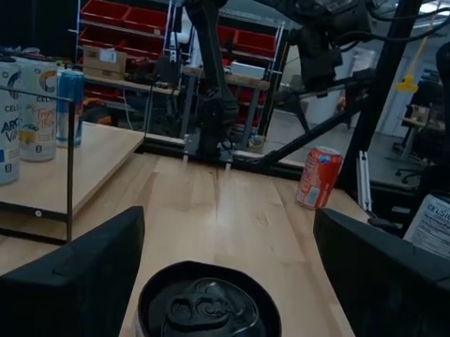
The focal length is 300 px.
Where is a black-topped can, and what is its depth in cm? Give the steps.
Position in the image: (199, 301)
Endpoints: (140, 299), (271, 299)
Apparent size = 271 - 140 = 131 px
Real size ≈ 5.2 cm
Distance = focal length * real size / apparent size = 300 * 5.2 / 131 = 11.9 cm
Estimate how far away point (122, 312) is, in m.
0.09
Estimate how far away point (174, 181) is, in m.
0.62
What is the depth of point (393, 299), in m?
0.07
